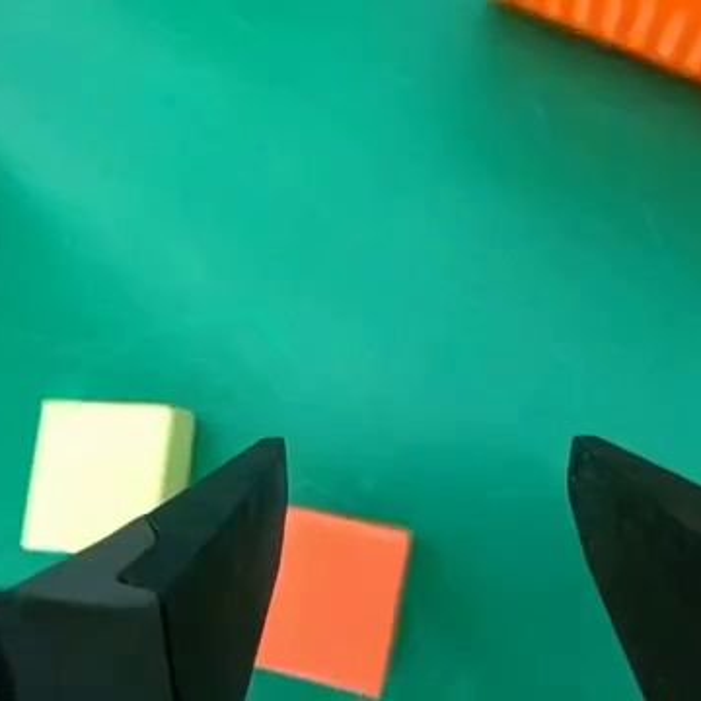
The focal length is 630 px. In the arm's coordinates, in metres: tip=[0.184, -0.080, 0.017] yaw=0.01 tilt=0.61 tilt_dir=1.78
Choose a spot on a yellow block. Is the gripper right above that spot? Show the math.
Yellow block: pixel (106, 474)
Spot straight below the gripper: (430, 466)
Gap right in the picture ≈ -0.068 m
Gap up in the picture ≈ -0.001 m
Picture right, in the arm's axes = (cos(yaw), sin(yaw)) = (cos(0.01), sin(0.01)) = (1.000, 0.010)
Picture up, in the arm's axes = (-sin(yaw), cos(yaw)) = (-0.010, 1.000)
Move = gap right * picture right + gap up * picture up = -0.068 * (1.000, 0.010) + (-0.001) * (-0.010, 1.000) = (-0.068, -0.002) m
Goal = tip + move = (0.184, -0.080) + (-0.068, -0.002) = (0.116, -0.082) m
Length of the move = sqrt((-0.068)^2 + (-0.002)^2) = 0.068 m
Lined up (within 0.02 m)? 0.068 >= 0.02, so no
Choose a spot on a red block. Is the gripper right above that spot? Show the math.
Red block: pixel (332, 596)
Spot straight below the gripper: (430, 466)
Gap right in the picture ≈ -0.020 m
Gap up in the picture ≈ -0.026 m
Picture right, in the arm's axes = (cos(yaw), sin(yaw)) = (cos(0.01), sin(0.01)) = (1.000, 0.010)
Picture up, in the arm's axes = (-sin(yaw), cos(yaw)) = (-0.010, 1.000)
Move = gap right * picture right + gap up * picture up = -0.020 * (1.000, 0.010) + (-0.026) * (-0.010, 1.000) = (-0.020, -0.026) m
Goal = tip + move = (0.184, -0.080) + (-0.020, -0.026) = (0.164, -0.106) m
Length of the move = sqrt((-0.020)^2 + (-0.026)^2) = 0.033 m
Lined up (within 0.02 m)? 0.033 >= 0.02, so no
